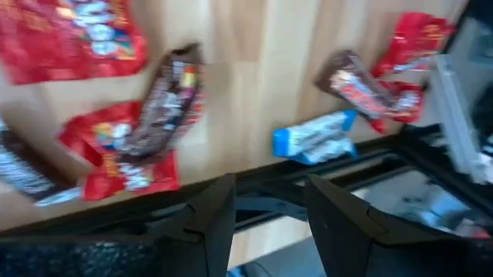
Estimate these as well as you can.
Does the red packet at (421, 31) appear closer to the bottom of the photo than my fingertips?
No.

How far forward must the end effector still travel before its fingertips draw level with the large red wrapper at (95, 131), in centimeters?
5.3 cm along the approach axis.

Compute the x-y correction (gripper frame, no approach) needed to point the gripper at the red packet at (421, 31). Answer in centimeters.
Shift 14.2 cm to the right and 7.2 cm up.

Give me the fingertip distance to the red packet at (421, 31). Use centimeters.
Looks like 21.4 cm.

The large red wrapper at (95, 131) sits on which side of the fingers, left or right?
Going by the photo, left.

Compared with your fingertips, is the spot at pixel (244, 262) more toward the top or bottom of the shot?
The spot at pixel (244, 262) is nearer the bottom of the shot than the fingertips.

